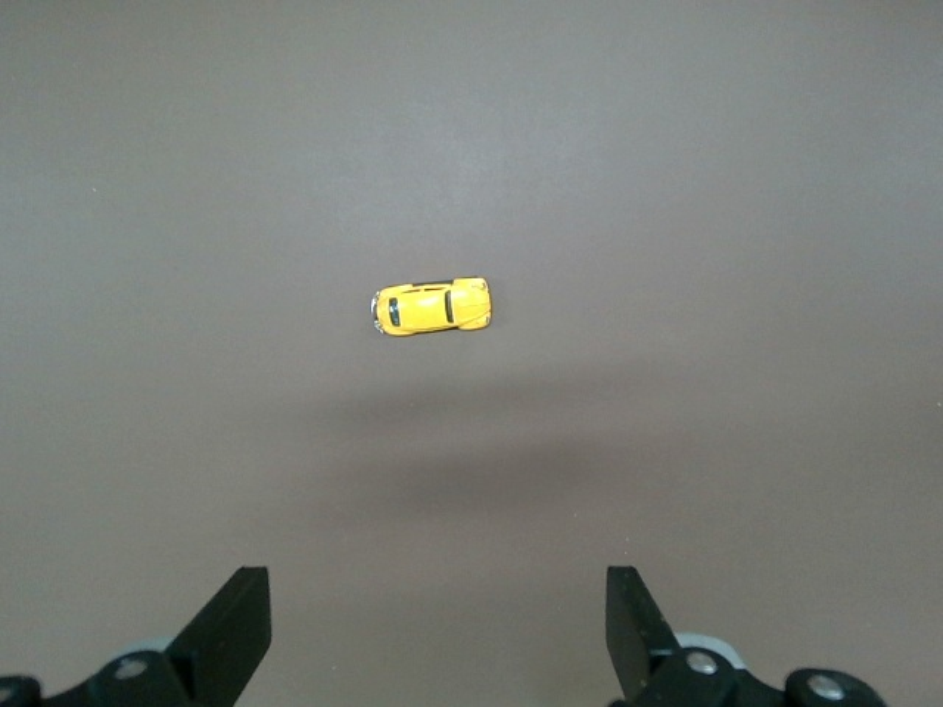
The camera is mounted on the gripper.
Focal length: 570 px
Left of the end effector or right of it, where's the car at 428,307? Left
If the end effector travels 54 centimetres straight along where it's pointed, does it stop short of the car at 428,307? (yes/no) No
